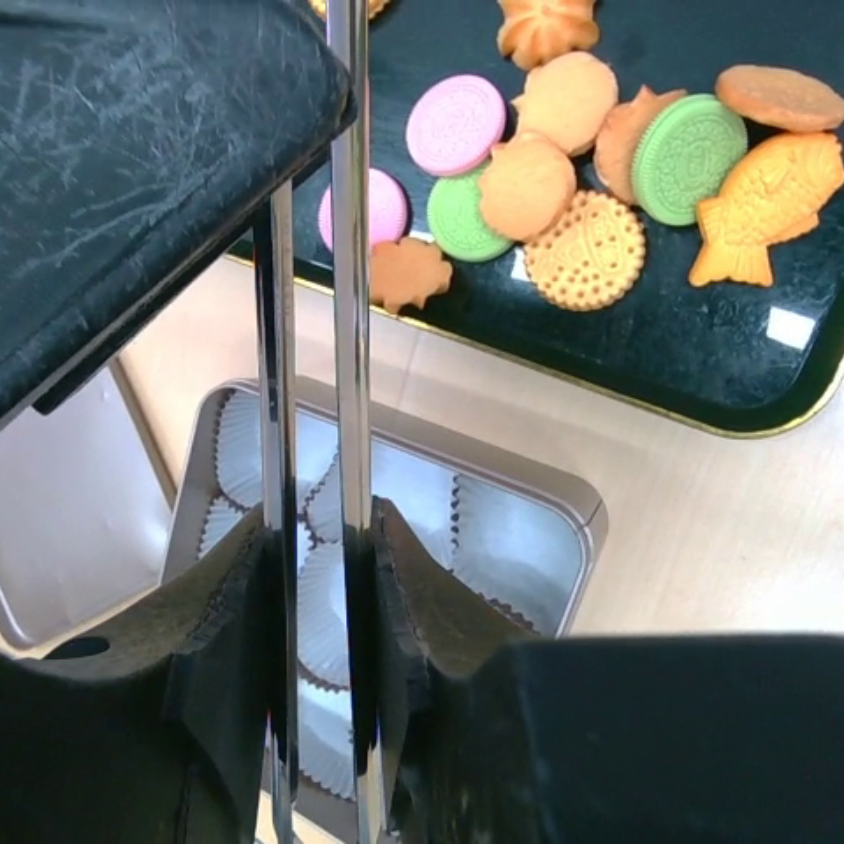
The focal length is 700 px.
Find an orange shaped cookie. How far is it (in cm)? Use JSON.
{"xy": [771, 201], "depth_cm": 24.2}
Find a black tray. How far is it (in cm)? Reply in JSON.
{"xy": [688, 352], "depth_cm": 27.6}
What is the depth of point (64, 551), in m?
0.448
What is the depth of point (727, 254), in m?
0.254
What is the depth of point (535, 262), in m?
0.288
